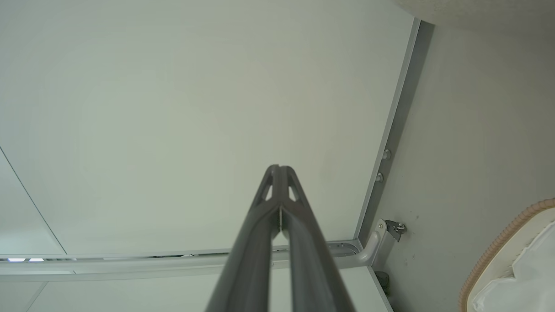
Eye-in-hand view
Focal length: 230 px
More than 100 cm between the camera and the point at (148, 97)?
No.
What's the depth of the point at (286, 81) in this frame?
Roughly 61 cm.
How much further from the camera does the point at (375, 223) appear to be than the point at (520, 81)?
Roughly 53 cm.
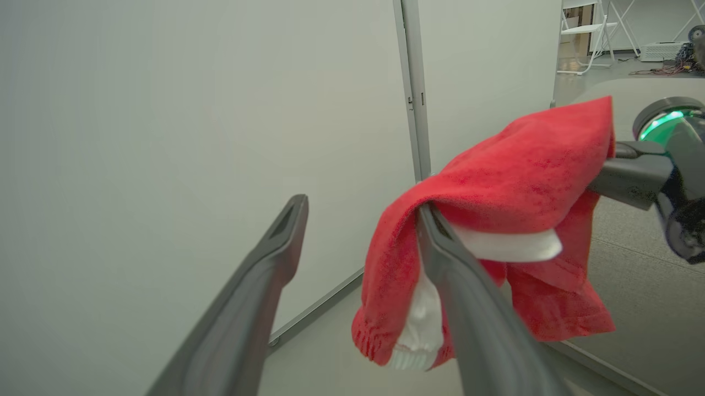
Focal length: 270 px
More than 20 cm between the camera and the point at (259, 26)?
Yes.
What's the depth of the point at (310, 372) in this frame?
Roughly 63 cm.
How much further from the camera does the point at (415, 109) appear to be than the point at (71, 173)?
Roughly 41 cm.
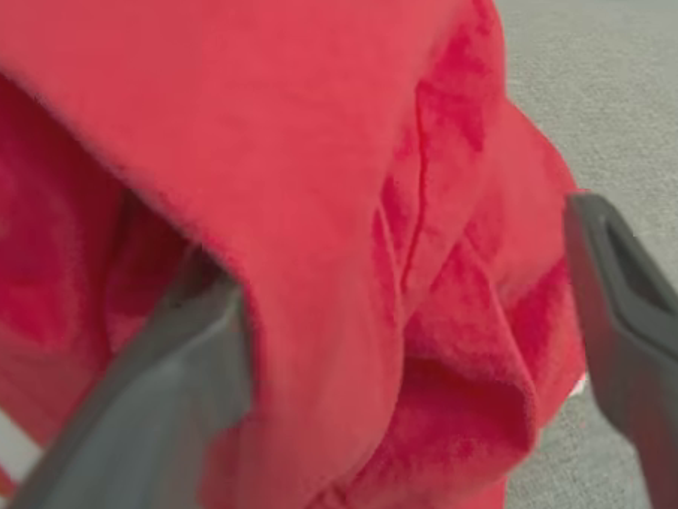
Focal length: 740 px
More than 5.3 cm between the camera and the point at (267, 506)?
Yes.
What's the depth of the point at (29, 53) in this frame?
Roughly 9 cm.
